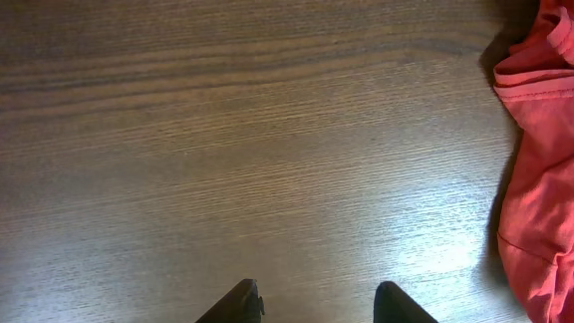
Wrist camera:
Quick sanity check: is the red cloth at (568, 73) closer than 10 centimetres to the end effector tips?
Answer: no
